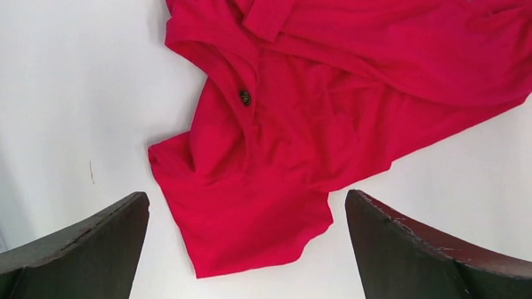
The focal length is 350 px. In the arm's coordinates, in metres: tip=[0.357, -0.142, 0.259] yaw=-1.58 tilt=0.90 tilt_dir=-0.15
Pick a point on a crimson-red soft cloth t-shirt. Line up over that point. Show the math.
Crimson-red soft cloth t-shirt: at (339, 70)
Going straight down, the gripper lands at: (211, 176)
Offset right in the image ≈ 0.152 m
Offset up in the image ≈ 0.122 m
Image right, in the arm's axes = (cos(yaw), sin(yaw)) = (cos(-1.58), sin(-1.58)) = (-0.009, -1.000)
Image up, in the arm's axes = (-sin(yaw), cos(yaw)) = (1.000, -0.009)
Move = offset right · image right + offset up · image up = 0.152 · (-0.009, -1.000) + 0.122 · (1.000, -0.009) = (0.121, -0.153) m
Goal = tip + move = (0.357, -0.142) + (0.121, -0.153) = (0.478, -0.295) m
Length of the move = √(0.121² + (-0.153)²) = 0.195 m
Lined up before the move (within 0.02 m)? 0.195 ≥ 0.02, so no
